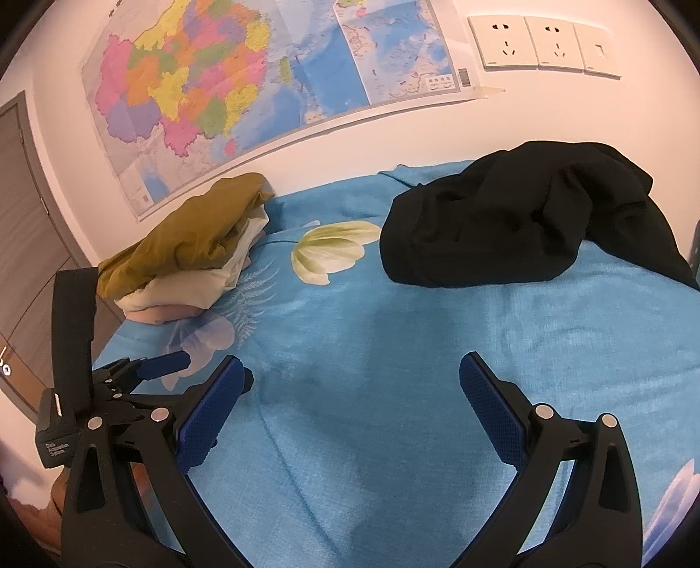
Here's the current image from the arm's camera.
Order the spot at x=566, y=297 and the map @ x=263, y=78 by distance to the camera: which is closest? -> spot at x=566, y=297
For this image, determine the depth of the spot at x=514, y=365. Use m. Just the number. -> 0.146
what depth is the spot at x=257, y=367 at
Use m. Just the number. -> 0.239
Is the spot at x=250, y=181 in front of the spot at x=355, y=336, as seen from the camera? Return a boolean. -> False
Which is closer to the camera if you compare the spot at x=364, y=423 and the spot at x=438, y=163? -> spot at x=364, y=423
Not the pixel distance, the real one: how far is the spot at x=514, y=365 from the map @ x=263, y=78? Use m. Just the number. -> 0.473
